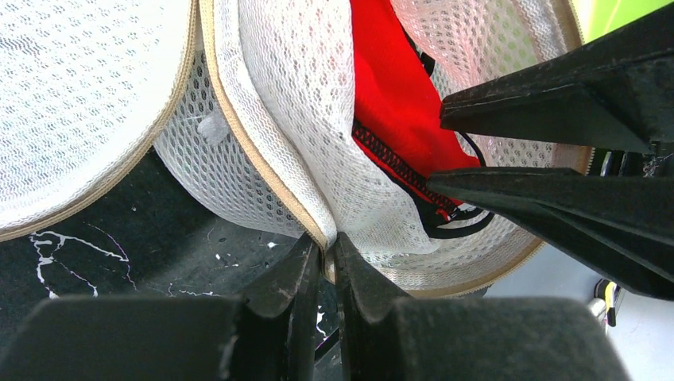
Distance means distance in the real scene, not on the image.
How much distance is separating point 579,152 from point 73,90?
0.183 metres

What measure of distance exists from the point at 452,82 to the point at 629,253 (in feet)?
0.337

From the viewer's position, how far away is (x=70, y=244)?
156 millimetres

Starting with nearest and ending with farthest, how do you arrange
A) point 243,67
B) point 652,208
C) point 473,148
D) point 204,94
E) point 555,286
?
point 652,208 < point 243,67 < point 204,94 < point 473,148 < point 555,286

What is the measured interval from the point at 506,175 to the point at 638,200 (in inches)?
1.14

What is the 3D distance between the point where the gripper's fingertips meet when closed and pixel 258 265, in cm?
8.4

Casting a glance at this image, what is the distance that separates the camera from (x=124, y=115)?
0.106 m

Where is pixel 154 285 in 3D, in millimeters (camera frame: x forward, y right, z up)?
(181, -94, -49)

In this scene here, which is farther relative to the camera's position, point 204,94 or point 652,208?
point 204,94

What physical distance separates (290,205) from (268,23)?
0.053 metres

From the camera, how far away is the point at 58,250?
0.506 feet

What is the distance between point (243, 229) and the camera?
20.6cm

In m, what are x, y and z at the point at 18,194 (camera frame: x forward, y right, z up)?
(0.106, -0.098, 0.000)

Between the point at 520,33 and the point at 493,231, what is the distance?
7.9cm

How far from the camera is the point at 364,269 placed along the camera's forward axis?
0.313ft

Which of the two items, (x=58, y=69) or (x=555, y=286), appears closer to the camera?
(x=58, y=69)

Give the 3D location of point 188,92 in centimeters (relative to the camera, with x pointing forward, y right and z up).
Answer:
(12.7, -5.3, 3.8)

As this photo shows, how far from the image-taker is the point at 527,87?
0.098 metres

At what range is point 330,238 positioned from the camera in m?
0.123

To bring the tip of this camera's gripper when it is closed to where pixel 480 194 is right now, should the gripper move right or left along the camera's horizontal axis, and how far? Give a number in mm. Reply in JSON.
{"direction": "right", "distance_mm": 47}

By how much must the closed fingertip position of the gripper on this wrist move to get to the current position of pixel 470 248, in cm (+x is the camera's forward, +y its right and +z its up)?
(0.1, 6.3, -0.5)

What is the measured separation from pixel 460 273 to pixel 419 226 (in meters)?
0.037

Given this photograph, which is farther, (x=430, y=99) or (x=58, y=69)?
(x=430, y=99)

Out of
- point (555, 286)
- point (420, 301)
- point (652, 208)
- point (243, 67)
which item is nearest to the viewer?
point (420, 301)

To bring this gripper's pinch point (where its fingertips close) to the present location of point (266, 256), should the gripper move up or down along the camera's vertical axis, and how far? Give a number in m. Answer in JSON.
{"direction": "down", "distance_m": 0.021}

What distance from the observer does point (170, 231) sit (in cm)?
18.1

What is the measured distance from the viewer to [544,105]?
0.100 metres
